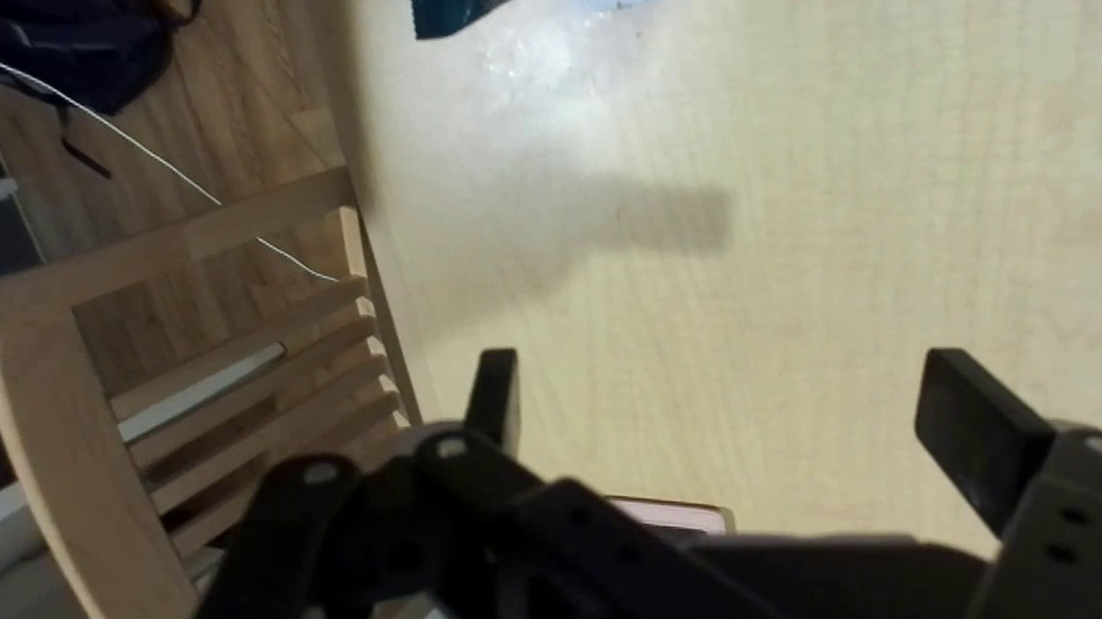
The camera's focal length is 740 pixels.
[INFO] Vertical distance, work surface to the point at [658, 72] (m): 0.000
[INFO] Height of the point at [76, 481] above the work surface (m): 0.088
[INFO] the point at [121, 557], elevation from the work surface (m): 0.083
